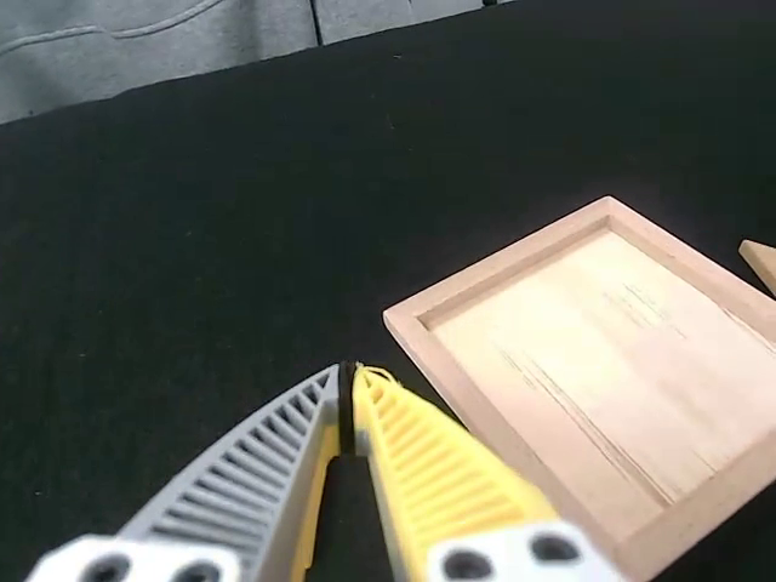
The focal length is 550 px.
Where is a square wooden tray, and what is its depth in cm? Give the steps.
Position in the image: (582, 351)
Edge pixels: (520, 240), (738, 508)
Apparent span = sqrt((738 - 520)^2 + (508 - 240)^2) = 345 px
Real span ≈ 12.0 cm
Depth = focal length * real span / apparent span = 550 * 12.0 / 345 = 19.1 cm
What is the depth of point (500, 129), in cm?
29.2
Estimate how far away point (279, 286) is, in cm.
24.5
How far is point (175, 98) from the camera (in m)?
0.35
